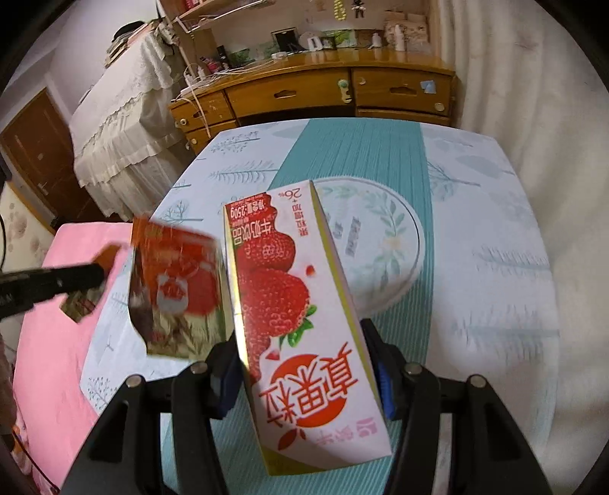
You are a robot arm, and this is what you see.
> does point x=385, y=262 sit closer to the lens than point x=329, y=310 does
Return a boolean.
false
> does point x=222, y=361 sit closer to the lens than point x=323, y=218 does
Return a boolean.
true
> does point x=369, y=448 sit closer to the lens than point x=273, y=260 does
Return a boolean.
true
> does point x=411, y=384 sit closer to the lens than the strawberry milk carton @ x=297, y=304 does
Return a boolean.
true
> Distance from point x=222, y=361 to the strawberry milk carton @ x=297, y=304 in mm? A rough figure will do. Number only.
37
